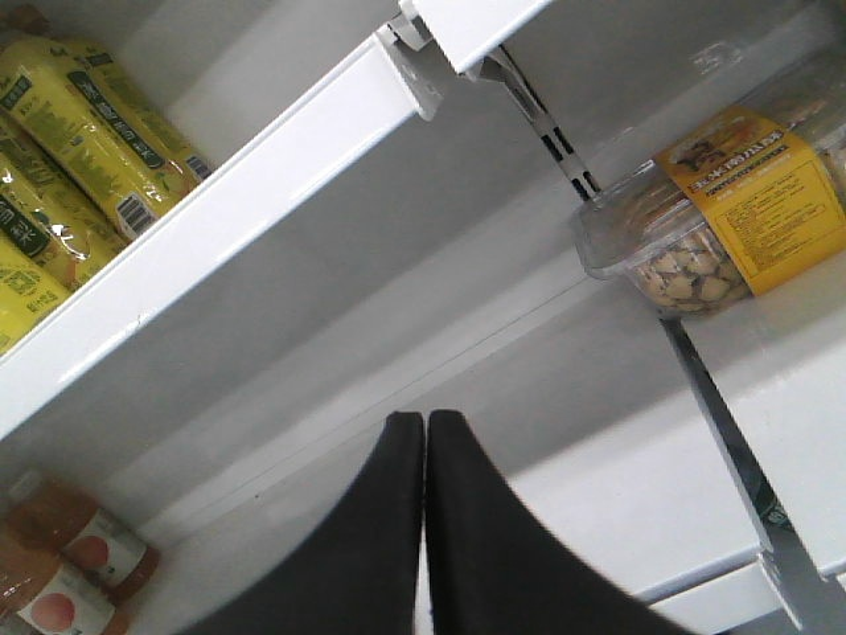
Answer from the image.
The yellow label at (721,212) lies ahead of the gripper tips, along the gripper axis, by 31.8 cm.
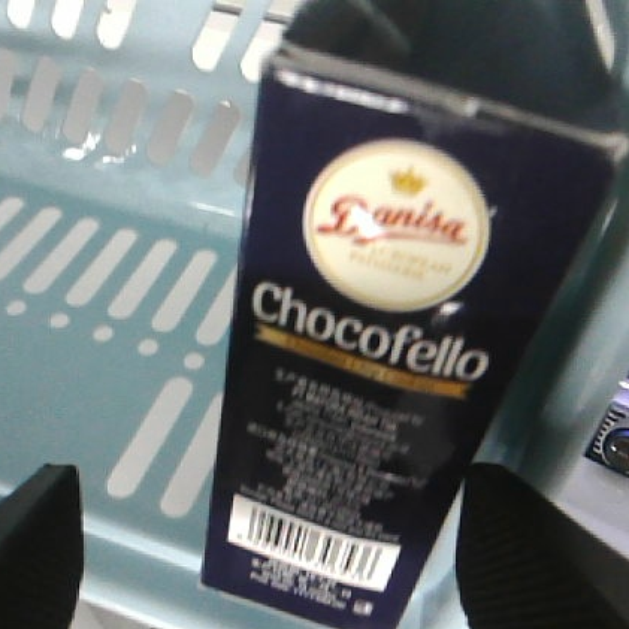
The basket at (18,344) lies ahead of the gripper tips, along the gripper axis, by 14.2 cm.
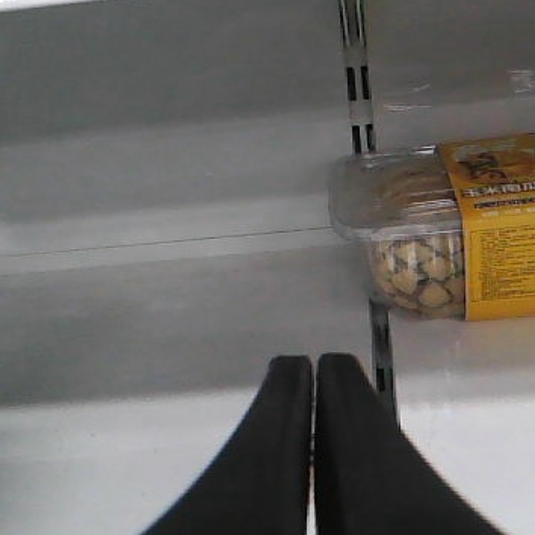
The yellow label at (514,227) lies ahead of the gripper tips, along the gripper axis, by 33.9 cm.
